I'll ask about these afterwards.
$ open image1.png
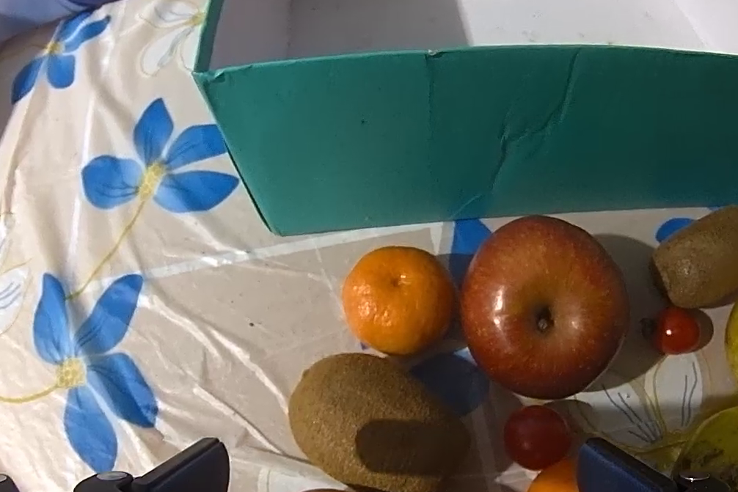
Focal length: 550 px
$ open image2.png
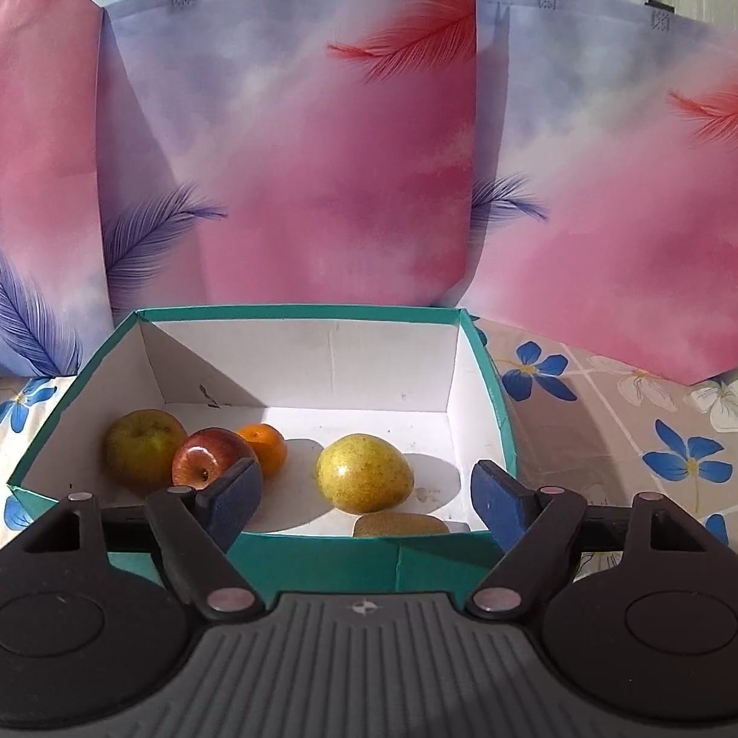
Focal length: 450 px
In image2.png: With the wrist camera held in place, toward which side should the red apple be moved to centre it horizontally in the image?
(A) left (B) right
B

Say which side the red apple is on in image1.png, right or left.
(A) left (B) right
B

